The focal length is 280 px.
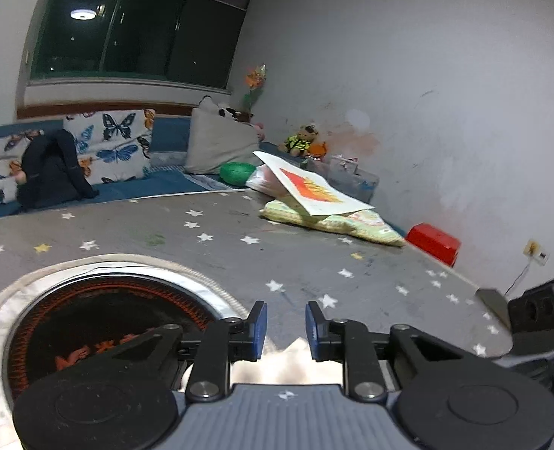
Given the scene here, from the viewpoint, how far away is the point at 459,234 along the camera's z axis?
1383 millimetres

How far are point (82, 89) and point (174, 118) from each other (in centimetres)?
89.1

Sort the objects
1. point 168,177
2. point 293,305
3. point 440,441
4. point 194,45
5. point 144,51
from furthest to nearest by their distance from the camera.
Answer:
1. point 194,45
2. point 144,51
3. point 168,177
4. point 293,305
5. point 440,441

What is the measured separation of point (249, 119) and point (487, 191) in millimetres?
2052

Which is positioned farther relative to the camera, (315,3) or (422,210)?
(315,3)

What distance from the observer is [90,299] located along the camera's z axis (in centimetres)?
24.3

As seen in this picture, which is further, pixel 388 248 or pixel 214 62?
pixel 214 62

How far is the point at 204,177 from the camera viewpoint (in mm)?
1774

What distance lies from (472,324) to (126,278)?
1.604 feet

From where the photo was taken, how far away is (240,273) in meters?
0.354

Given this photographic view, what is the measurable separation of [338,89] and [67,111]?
1.960 m

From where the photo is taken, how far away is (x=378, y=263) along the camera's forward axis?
1.511 ft

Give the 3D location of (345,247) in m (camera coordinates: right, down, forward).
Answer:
(0.123, 0.040, 0.495)

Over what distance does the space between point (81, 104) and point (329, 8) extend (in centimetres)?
202.9

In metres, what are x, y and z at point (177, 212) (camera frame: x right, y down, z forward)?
(-0.175, -0.022, 0.476)

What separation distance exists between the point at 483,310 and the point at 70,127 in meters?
1.884

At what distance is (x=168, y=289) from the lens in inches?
11.65

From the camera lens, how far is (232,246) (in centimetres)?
41.2

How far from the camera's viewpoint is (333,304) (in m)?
0.330

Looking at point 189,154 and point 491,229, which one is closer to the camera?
point 491,229

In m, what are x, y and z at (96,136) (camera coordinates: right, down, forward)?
(-1.041, -0.521, 1.322)

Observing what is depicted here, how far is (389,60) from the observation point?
151.7 cm

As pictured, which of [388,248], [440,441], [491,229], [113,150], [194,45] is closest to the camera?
[440,441]
